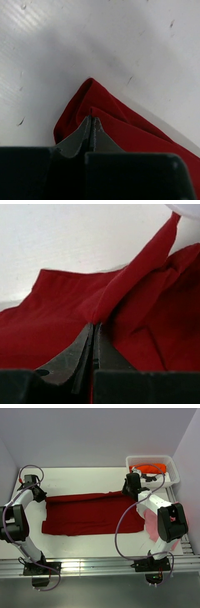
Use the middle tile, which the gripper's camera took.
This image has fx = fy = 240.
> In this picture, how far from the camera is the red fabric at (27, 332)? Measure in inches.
9 inches
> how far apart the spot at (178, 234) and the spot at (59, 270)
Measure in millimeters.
130 millimeters
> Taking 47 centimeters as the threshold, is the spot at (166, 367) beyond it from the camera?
no
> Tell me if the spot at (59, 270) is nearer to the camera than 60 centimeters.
yes
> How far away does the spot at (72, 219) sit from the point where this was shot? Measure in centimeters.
26 centimeters
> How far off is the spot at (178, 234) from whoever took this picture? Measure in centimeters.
23 centimeters
